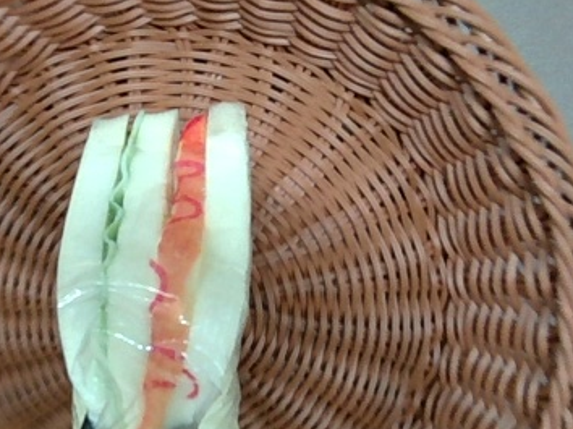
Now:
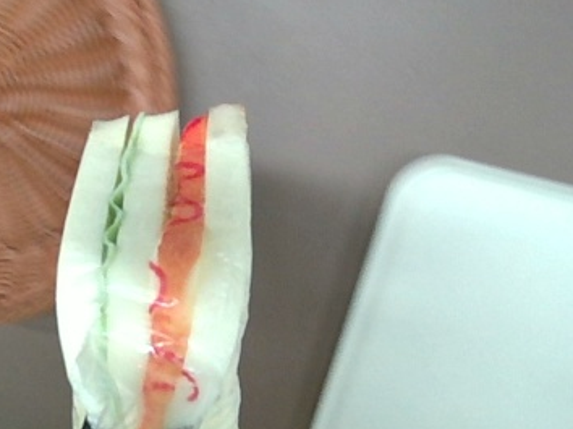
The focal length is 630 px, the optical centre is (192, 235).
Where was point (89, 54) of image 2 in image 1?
[398, 306]
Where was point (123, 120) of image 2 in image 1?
moved
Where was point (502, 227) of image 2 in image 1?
out of view
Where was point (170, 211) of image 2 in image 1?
moved
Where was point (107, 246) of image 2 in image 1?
moved
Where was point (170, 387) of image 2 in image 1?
moved
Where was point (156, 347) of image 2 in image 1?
moved
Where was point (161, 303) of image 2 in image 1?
moved
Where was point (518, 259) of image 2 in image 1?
out of view
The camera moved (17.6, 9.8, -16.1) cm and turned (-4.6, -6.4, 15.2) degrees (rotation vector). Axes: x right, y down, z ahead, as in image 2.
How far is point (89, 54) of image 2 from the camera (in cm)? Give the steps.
In image 1: (398, 306)
Lens distortion: small
Corrected for the turn = (398, 306) rotated by (4.6, 6.4, -15.2) degrees = (483, 189)
Disparity in x = 483 - 89 = 394 px
Pixels from centre = 483 - 192 = 291 px
Depth = (focal length * move right - pixels from centre * move ahead) / disparity = (630 * 17.6 - 291 * (-16.1)) / 394 = (11088 - (-4685.1)) / 394 = 15773.1 / 394 = 40.0 cm
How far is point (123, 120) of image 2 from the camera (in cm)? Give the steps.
In image 1: it moved, so can't triangulate
Estimated depth ≈ 18.4 cm
